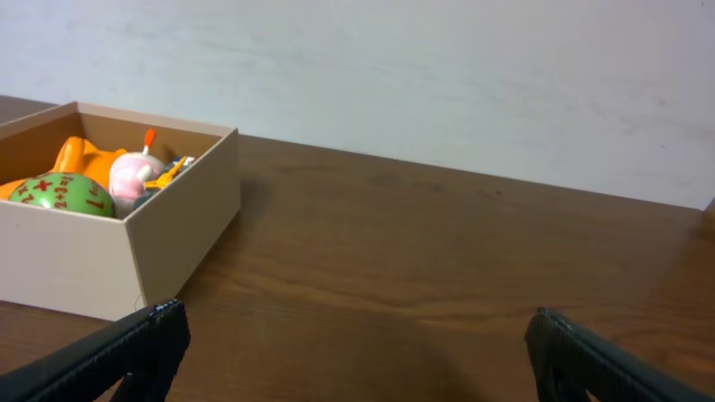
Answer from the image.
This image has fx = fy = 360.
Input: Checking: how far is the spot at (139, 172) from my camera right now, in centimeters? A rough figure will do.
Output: 34 cm.
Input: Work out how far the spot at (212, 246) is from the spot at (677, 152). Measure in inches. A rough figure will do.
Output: The distance is about 27 in.
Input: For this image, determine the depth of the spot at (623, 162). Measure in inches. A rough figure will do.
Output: Roughly 23 in from the viewpoint.
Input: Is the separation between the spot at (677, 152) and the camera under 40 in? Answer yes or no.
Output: Yes.
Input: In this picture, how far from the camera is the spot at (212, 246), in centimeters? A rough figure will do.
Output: 38 cm from the camera.
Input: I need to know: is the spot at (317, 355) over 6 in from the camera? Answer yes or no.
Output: Yes.
